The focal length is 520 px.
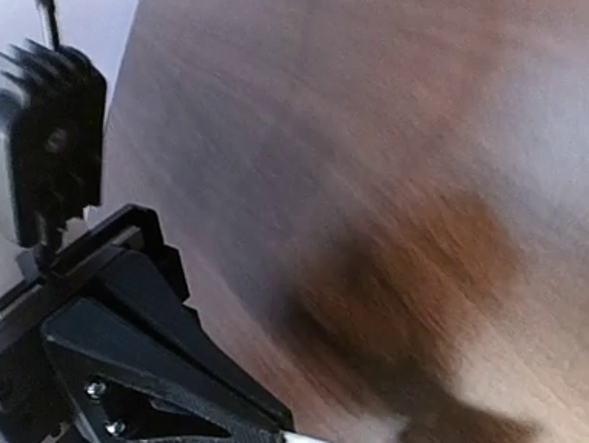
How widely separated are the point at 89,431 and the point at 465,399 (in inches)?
4.97

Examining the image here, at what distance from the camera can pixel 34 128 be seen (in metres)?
0.119

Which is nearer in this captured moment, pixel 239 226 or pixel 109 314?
pixel 109 314

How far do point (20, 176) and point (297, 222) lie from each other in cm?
11.7

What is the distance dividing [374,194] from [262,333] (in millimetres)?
90

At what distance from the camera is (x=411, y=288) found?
6.33 inches

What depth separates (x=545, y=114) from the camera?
12.6 cm

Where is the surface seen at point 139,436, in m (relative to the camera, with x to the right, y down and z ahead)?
(-0.053, 0.071, 0.160)

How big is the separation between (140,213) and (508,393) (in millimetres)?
147

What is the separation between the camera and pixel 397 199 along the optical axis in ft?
0.554

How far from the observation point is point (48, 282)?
0.160m

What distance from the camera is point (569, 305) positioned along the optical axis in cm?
11.6

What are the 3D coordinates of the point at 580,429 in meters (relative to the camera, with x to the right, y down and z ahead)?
(0.070, 0.051, 0.108)

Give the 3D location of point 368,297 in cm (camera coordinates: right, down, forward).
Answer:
(2.5, 2.6, 17.6)

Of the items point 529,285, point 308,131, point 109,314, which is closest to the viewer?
point 529,285

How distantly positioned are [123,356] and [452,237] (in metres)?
0.102

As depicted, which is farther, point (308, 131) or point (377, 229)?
point (308, 131)

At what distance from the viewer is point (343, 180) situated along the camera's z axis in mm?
192

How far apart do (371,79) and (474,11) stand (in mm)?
48

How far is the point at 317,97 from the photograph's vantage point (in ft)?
0.689

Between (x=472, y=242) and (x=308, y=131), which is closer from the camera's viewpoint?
(x=472, y=242)

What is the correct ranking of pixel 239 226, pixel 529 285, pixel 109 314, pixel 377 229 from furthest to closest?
pixel 239 226 → pixel 377 229 → pixel 109 314 → pixel 529 285

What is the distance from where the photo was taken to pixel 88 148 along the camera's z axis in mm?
141
